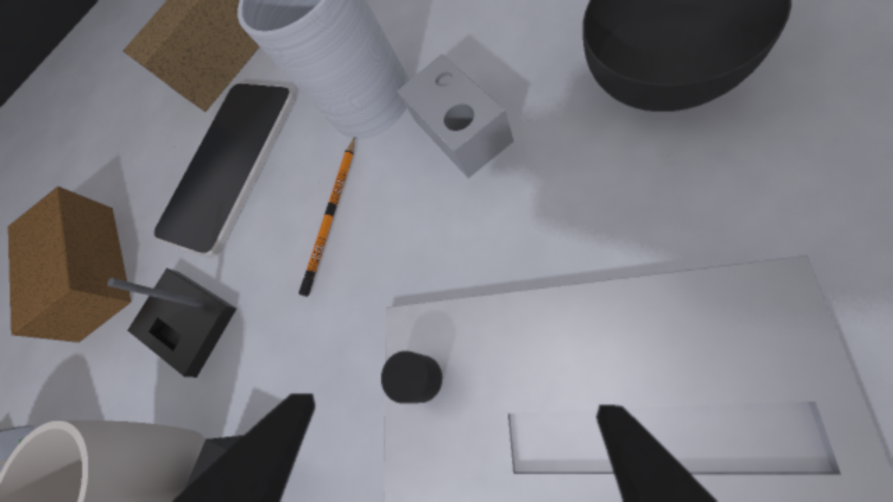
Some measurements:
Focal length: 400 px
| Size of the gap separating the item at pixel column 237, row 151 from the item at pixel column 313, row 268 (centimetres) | 8 |
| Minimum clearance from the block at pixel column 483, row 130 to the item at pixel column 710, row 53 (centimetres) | 5 |
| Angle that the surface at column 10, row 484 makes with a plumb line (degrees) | 1 |
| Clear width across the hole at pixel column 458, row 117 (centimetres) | 2 |
